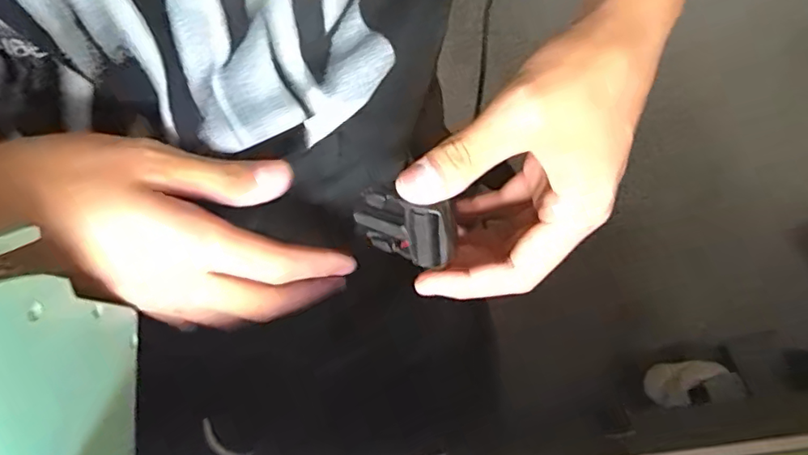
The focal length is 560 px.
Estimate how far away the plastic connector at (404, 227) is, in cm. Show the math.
Edge pixels: (353, 212), (456, 240)
Real size: about 4.8 cm
Apparent size = sqrt((456 - 353)^2 + (240 - 212)^2) = 107 px
Distance from the camera = focal length * real size / apparent size = 560 * 4.8 / 107 = 25.1 cm
